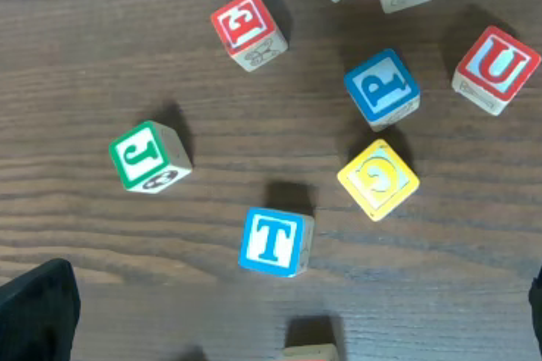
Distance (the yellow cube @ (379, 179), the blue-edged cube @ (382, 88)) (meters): 0.046
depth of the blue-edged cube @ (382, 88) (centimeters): 24.3
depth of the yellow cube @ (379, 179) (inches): 9.2
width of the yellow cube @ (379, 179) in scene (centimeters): 2.9
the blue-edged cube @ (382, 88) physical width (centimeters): 3.0
